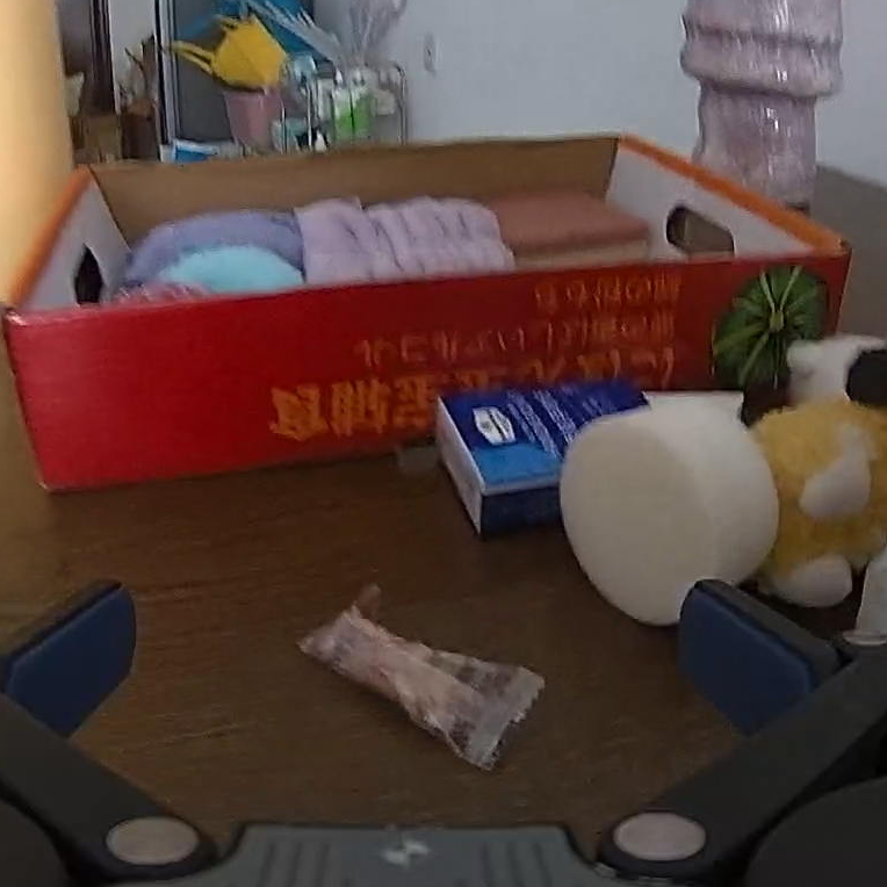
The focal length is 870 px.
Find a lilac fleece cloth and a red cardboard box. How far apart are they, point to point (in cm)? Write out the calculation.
Lilac fleece cloth: at (418, 238), depth ≈ 40.9 cm
Red cardboard box: at (302, 375), depth ≈ 29.3 cm
Offset across the image ≈ 7.6 cm
Depth offset = 40.9 − 29.3 = 11.6 cm
Distance = √(offset across the image² + depth offset²) = √(7.6² + 11.6²) = 13.9 cm
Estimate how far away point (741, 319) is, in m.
0.326
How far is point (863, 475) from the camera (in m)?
0.218
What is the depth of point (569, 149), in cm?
51.7
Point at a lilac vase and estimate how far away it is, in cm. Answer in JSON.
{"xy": [761, 55], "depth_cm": 59.6}
